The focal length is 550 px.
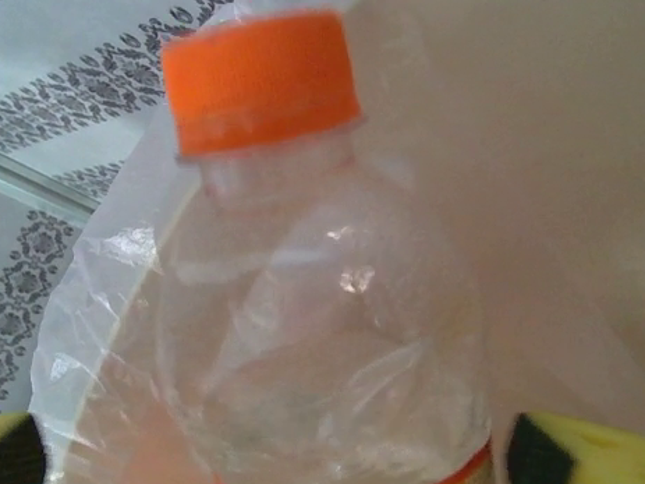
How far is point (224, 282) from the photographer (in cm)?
9.6

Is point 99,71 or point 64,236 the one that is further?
point 64,236

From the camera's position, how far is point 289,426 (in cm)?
9.2

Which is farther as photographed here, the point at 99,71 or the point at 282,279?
the point at 99,71

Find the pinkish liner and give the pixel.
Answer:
(100, 311)

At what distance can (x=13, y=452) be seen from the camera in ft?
0.26

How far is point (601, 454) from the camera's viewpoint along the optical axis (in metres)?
0.08

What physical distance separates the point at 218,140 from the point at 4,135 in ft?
2.08

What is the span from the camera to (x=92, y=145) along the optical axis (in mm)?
565

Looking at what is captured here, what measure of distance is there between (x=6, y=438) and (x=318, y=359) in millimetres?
49

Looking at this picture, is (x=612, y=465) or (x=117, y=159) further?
(x=117, y=159)

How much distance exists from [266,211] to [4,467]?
5.7 cm

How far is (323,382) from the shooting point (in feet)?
0.30

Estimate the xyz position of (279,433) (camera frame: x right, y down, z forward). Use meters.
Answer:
(-0.007, 0.032, 0.093)

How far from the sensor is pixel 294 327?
0.09 metres

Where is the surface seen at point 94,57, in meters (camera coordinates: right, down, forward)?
(-0.171, -0.138, 0.394)

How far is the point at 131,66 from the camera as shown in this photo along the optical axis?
15.45 inches

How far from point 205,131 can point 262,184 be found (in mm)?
14
